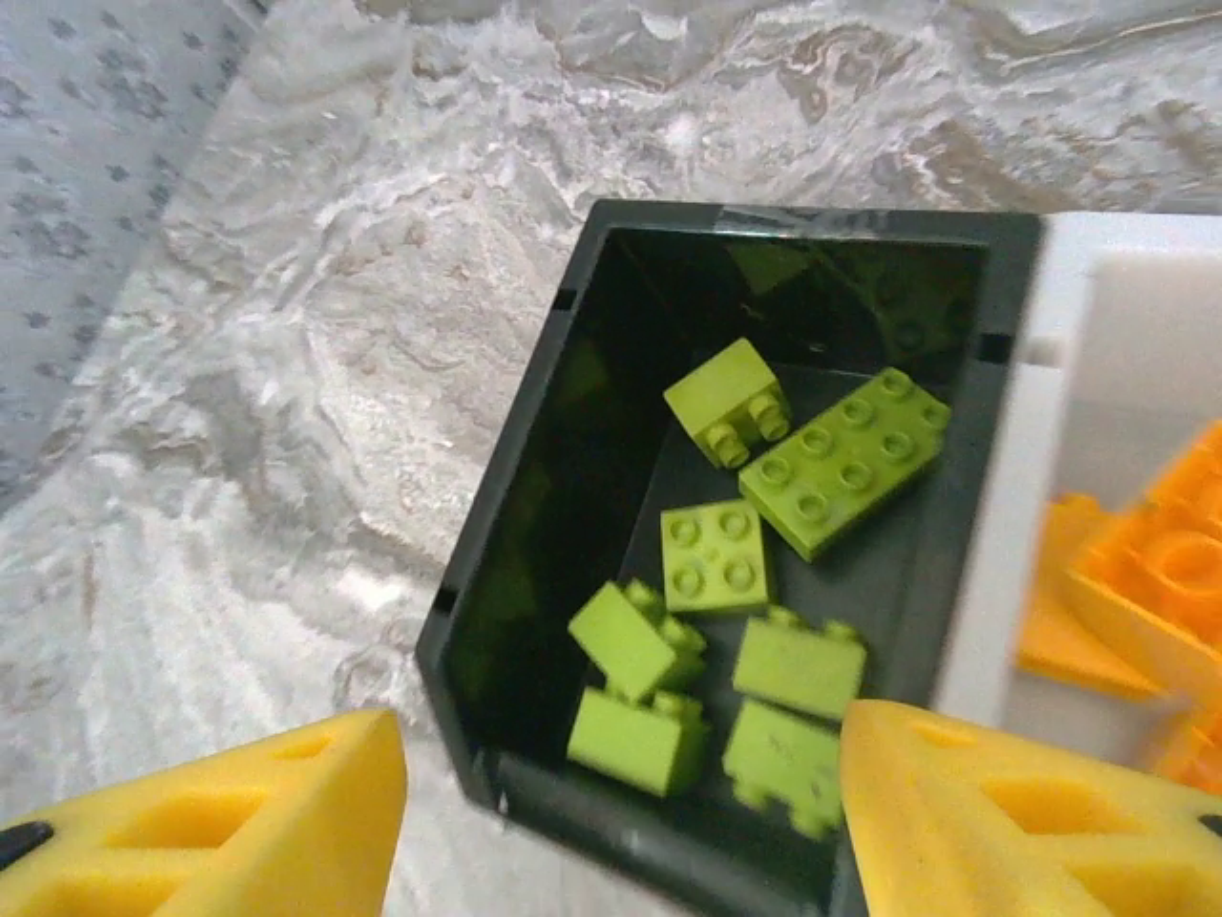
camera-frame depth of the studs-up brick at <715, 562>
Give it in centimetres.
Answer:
23 cm
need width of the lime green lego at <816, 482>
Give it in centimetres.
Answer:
3 cm
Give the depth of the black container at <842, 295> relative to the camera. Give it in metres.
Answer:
0.21 m
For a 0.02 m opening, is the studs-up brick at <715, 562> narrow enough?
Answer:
Nope
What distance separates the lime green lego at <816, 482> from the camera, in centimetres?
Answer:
22 cm
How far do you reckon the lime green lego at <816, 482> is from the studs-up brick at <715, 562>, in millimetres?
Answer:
39 mm
